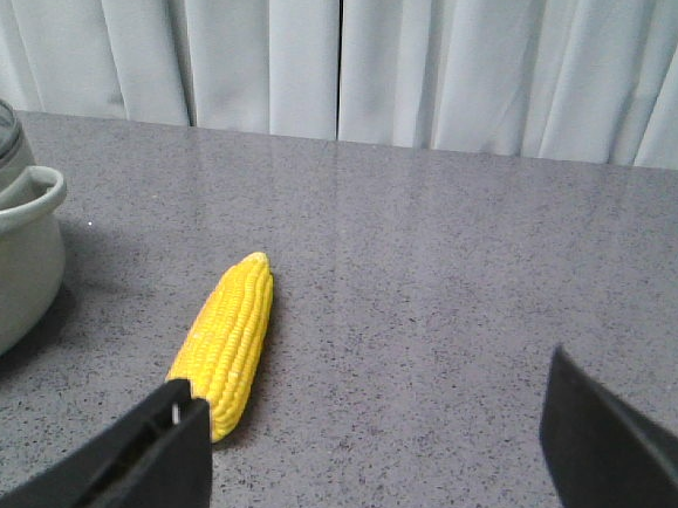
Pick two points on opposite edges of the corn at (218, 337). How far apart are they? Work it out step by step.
True size ≈ 4.8 cm
Opposite edges: (193, 325), (258, 357)
Size in pixels = √((258 - 193)² + (357 - 325)²) = 72 px
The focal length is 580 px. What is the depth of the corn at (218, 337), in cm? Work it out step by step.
Depth = focal length · true size / size in pixels = 580 · 4.8 / 72 = 38.7 cm
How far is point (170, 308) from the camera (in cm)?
46.5
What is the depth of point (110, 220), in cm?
57.1
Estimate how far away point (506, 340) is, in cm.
45.5
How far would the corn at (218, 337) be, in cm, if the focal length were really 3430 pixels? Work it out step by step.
Depth = focal length · true size / size in pixels = 3430 · 4.8 / 72 = 228.7 cm
